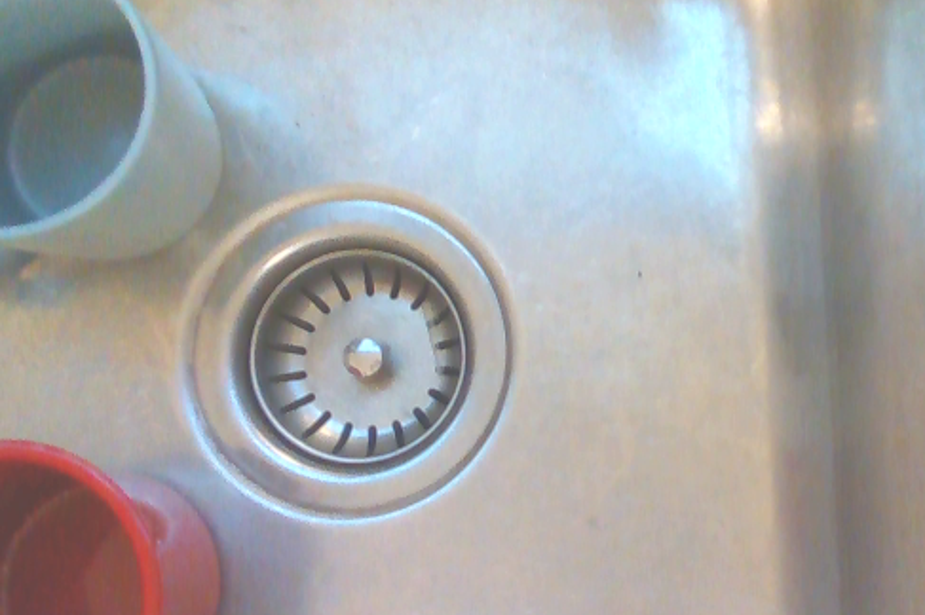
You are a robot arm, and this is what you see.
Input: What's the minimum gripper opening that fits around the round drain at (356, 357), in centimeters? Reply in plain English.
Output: The breadth of the round drain at (356, 357) is about 7.6 cm.
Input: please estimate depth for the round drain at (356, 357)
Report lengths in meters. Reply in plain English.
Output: The round drain at (356, 357) appears at a camera distance of 0.407 m.
